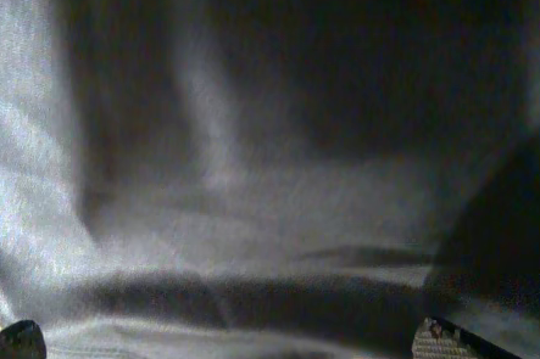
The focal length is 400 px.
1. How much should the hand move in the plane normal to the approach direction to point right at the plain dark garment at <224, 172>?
Left: 0.1 cm, then up: 3.6 cm.
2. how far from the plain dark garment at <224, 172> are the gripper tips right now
About 4.1 cm.
